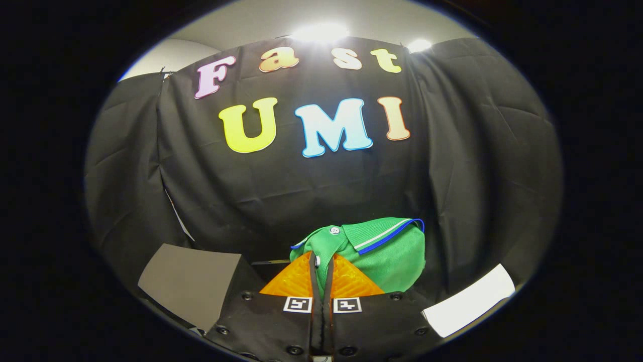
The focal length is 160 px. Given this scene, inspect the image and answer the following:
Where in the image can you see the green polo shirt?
[381, 252]

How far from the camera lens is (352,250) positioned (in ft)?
0.46

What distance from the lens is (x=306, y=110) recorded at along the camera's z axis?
0.74 meters

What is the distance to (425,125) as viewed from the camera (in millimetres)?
791

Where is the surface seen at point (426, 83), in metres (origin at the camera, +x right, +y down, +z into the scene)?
(0.651, -0.778, 0.689)

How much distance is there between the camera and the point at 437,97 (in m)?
0.66

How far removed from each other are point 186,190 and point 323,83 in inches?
40.58

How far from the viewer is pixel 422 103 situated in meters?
0.77

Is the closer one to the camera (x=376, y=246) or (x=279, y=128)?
(x=376, y=246)

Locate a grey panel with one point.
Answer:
(191, 281)

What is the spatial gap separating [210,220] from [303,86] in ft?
3.42

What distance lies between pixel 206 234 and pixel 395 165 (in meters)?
1.28

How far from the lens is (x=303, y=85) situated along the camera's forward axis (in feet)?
2.28

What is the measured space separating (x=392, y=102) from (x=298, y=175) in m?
0.72

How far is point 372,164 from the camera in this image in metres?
0.85

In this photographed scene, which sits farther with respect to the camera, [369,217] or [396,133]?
[369,217]

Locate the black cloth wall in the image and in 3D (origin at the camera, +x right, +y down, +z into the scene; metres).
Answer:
(281, 191), at (-0.236, 0.019, 0.852)

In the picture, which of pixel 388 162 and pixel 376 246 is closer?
pixel 376 246

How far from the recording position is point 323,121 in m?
0.76

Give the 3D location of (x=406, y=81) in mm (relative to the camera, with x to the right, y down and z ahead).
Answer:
(518, -789, 747)
